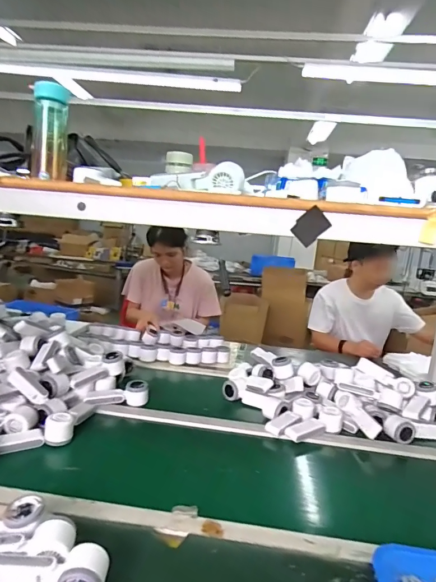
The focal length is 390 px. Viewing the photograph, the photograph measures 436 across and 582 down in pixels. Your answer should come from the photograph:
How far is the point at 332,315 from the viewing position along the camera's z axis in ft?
6.080

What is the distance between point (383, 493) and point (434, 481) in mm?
185

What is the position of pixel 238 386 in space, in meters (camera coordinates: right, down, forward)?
(0.058, 0.269, 1.096)

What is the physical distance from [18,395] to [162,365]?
49.8 centimetres

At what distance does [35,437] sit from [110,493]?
1.153ft

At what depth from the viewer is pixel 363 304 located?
1.857m

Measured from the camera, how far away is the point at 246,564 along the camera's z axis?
0.571 metres

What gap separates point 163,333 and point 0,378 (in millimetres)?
710

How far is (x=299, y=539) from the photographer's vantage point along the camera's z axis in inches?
25.18

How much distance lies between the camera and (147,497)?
1.138m

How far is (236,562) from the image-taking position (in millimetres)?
572

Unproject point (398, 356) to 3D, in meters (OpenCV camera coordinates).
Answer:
(0.698, 0.252, 1.492)

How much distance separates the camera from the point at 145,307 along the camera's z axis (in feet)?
5.869

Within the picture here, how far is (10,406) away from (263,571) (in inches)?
25.12

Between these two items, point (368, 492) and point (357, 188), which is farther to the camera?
point (368, 492)

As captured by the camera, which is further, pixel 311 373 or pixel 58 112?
pixel 311 373

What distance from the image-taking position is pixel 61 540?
531 millimetres

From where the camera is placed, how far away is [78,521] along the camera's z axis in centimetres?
58.6

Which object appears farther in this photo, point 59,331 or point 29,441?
point 59,331

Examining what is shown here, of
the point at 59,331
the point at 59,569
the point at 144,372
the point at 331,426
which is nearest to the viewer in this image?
the point at 59,569

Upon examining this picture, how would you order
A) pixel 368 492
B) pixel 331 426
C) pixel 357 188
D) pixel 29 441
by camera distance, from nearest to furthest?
1. pixel 357 188
2. pixel 29 441
3. pixel 331 426
4. pixel 368 492

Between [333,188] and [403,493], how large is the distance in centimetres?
126.8

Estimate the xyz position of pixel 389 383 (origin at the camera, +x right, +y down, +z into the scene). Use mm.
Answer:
(494, 265, 1111)
